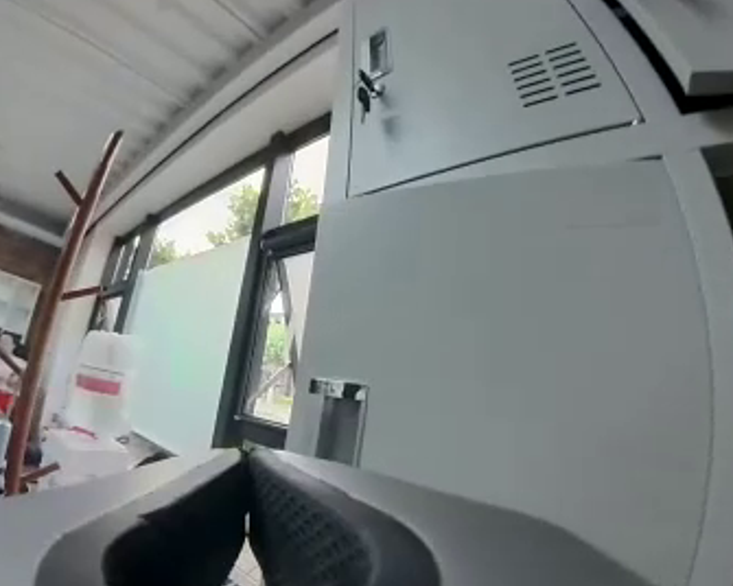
Q1. Estimate the distance from the camera to the spot at (495, 25). (Unit: centimeters)
A1. roughly 30.8 cm

Q2. Distance of the spot at (36, 143) from the lens (centimeters)?
A2. roughly 183.4 cm

Q3. If I'm looking through this camera, how far away is the spot at (526, 460) (centimeters)?
A3. roughly 17.6 cm

Q4. What's the straight distance from the spot at (219, 219) over to the spot at (75, 320) (centimeters)?
A4. roughly 229.1 cm

Q5. How far apart, point to point, are the spot at (36, 143) and the spot at (495, 25) (centimeters)?
A5. roughly 355.5 cm

Q6. Between the spot at (405, 165) and the spot at (75, 449), what's the distance (centimeters)?
A6. roughly 146.9 cm

Q7. i need the depth for the spot at (75, 320)
(Unit: centimeters)
A7. roughly 262.5 cm

Q8. How far does the spot at (219, 219) lie from the point of view of this shot (centimeters)?
A8. roughly 208.2 cm

